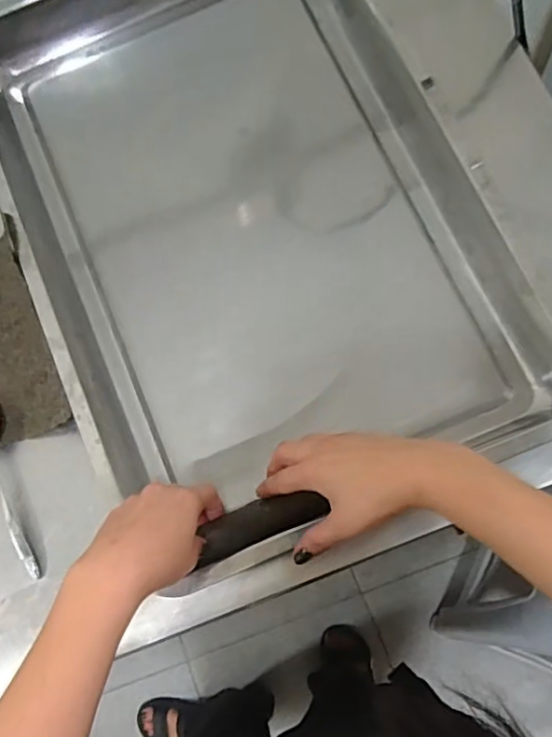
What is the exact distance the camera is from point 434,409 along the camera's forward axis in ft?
1.709

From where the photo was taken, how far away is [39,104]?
0.643 metres

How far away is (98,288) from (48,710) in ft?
1.287

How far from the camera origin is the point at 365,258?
0.572m

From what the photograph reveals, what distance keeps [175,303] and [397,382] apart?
0.722ft

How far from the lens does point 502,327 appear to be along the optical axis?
0.533 metres

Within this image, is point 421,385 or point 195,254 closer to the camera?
point 421,385

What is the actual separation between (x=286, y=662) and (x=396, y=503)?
930mm

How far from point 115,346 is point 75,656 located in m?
0.309

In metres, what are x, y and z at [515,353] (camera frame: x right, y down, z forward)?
(0.204, -0.010, 0.525)

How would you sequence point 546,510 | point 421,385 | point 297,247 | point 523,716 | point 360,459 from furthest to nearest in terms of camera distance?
point 523,716 → point 297,247 → point 421,385 → point 360,459 → point 546,510

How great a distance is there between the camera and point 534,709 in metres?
1.112

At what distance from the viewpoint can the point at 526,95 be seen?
614mm

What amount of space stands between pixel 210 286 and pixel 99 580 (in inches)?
12.94

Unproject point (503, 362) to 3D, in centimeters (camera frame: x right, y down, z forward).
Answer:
(19.5, -0.2, 52.4)

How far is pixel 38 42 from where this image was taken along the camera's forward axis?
2.184ft

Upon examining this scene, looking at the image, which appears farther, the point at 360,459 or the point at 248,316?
the point at 248,316

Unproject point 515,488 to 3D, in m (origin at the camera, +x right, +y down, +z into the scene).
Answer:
(0.143, 0.073, 0.354)

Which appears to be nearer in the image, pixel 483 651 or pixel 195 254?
pixel 195 254

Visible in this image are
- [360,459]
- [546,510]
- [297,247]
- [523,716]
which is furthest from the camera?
[523,716]

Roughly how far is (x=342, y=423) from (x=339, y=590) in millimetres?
832

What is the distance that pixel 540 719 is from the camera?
43.42 inches

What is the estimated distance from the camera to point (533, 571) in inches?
13.14
